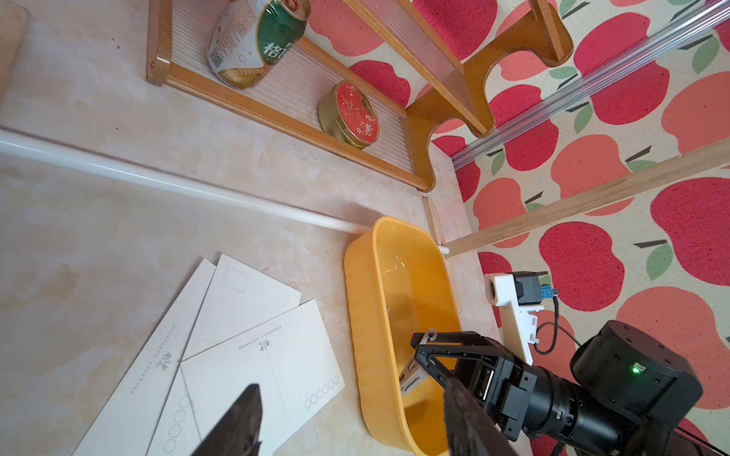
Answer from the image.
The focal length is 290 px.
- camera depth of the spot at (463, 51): 62.6 cm.
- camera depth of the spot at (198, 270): 23.7 cm.
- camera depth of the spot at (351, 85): 45.3 cm.
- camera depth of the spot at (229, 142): 30.6 cm.
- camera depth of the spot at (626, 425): 25.5 cm.
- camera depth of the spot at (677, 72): 63.5 cm.
